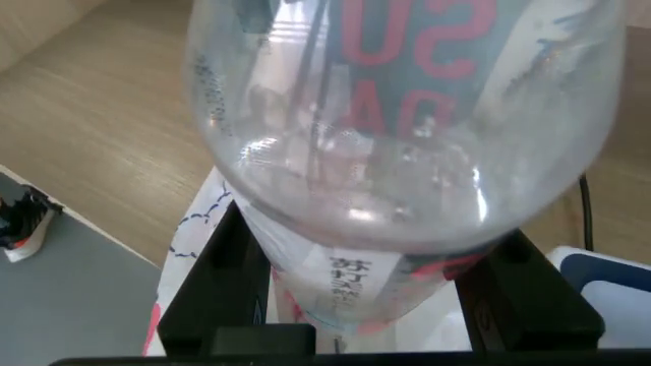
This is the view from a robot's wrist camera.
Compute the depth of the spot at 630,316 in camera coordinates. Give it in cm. 16.5 centimeters
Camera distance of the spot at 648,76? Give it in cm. 35.0 centimeters
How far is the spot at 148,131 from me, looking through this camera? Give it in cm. 37.9 centimeters
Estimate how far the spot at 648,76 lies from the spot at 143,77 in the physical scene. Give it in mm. 595 millimeters
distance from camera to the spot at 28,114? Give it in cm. 42.5 centimeters
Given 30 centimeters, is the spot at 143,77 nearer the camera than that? No
